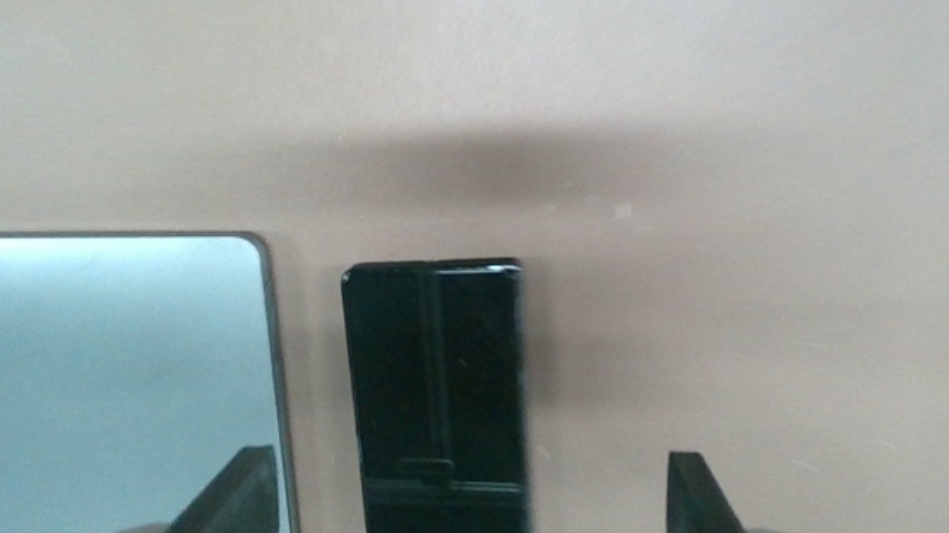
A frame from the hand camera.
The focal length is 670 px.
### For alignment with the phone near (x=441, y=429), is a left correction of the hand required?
yes

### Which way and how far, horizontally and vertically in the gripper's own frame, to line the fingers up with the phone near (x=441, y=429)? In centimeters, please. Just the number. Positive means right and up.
(-2.2, -3.8)

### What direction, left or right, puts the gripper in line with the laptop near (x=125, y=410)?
left

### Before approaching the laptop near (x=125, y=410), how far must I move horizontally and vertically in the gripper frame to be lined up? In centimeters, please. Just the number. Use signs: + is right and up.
(-15.7, -3.2)

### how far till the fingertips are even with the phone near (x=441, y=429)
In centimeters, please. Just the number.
10.9

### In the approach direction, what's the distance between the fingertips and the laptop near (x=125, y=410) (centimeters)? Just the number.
11.5

